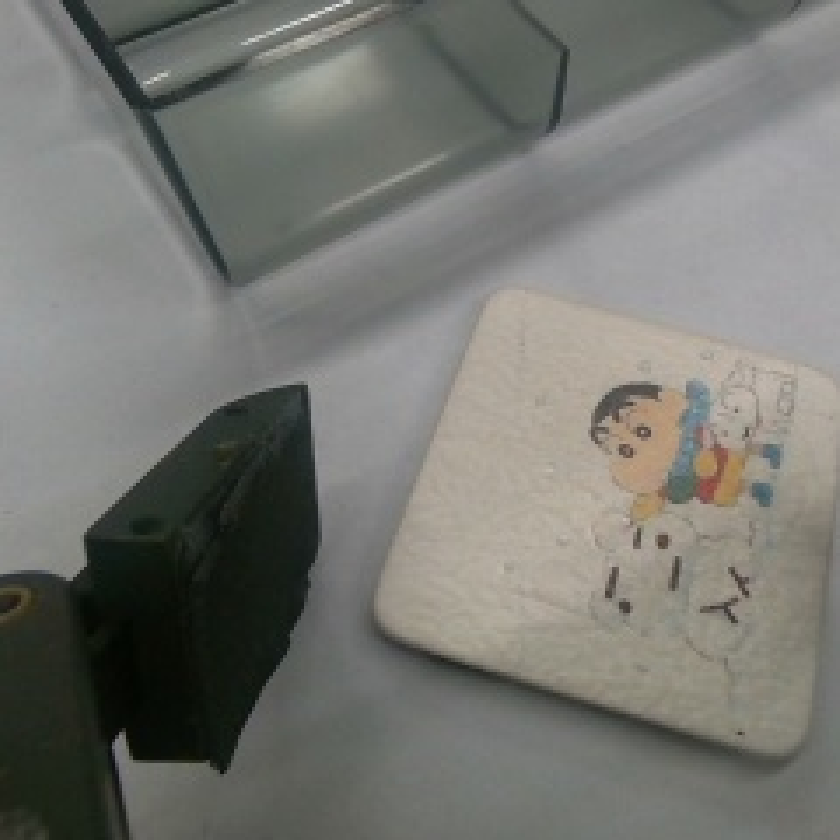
Can I get the width of the white square card at (617, 523)? Answer "not visible" if you can't see it. About 5.8 centimetres.
